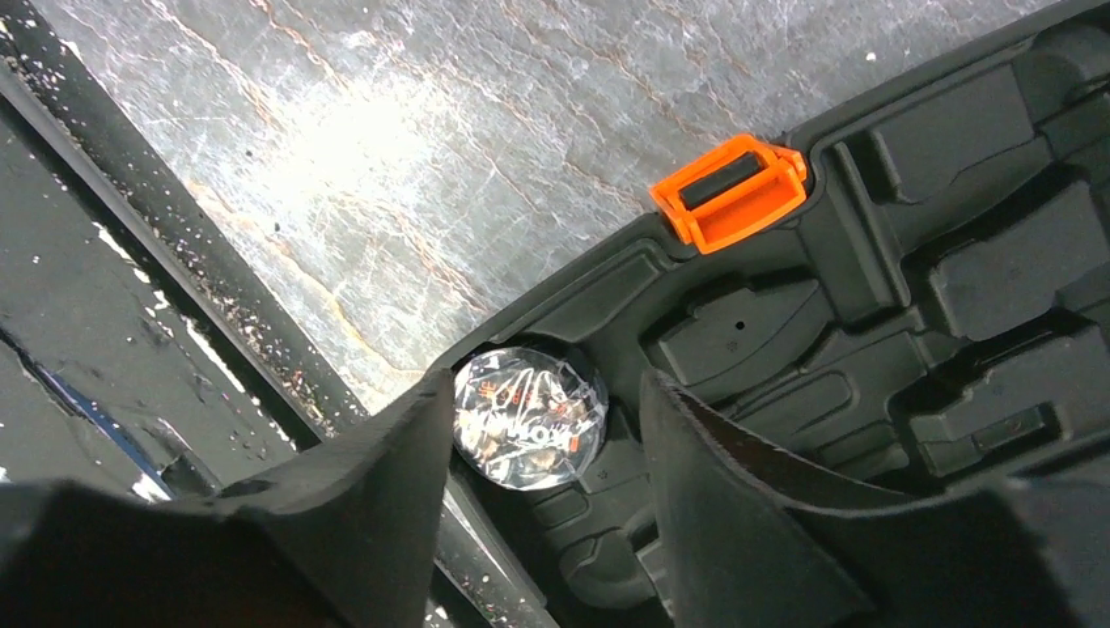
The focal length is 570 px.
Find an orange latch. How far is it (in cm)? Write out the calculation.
Location: (723, 199)
Edge pixels: (674, 228), (798, 152)
Size in the image = √((798 - 674)² + (228 - 152)²) = 145 px
True size ≈ 3.7 cm
Distance = focal length · true size / size in the image = 570 · 3.7 / 145 = 14.5 cm
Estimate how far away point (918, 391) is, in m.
0.188
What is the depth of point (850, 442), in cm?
19.7
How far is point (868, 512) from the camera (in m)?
0.042
